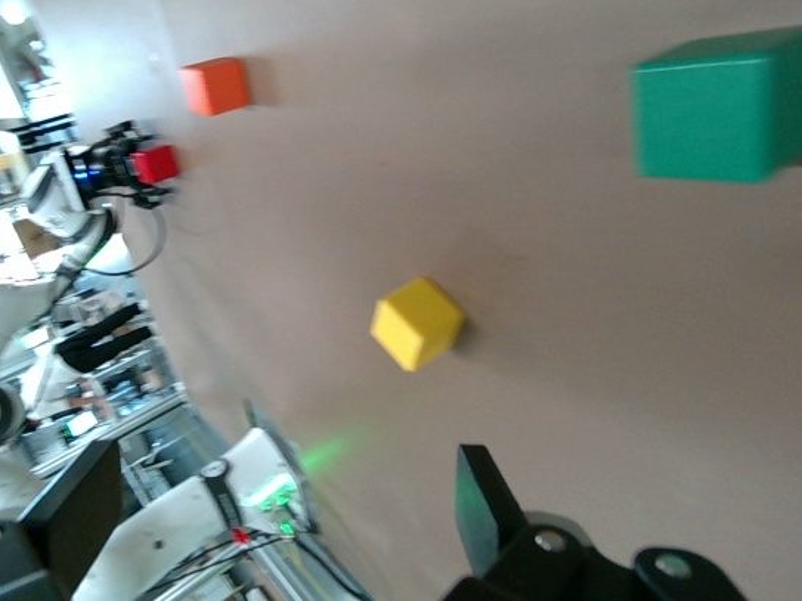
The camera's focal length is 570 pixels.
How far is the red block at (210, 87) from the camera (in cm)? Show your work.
True span ≈ 6.6 cm
Endpoints: (187, 93), (247, 79)
Apparent span = sqrt((247 - 187)^2 + (93 - 79)^2) = 62 px
Distance from the camera = focal length * true span / apparent span = 570 * 6.6 / 62 = 60.7 cm
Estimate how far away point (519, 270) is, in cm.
39.7
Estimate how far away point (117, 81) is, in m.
0.993
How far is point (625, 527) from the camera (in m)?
0.412
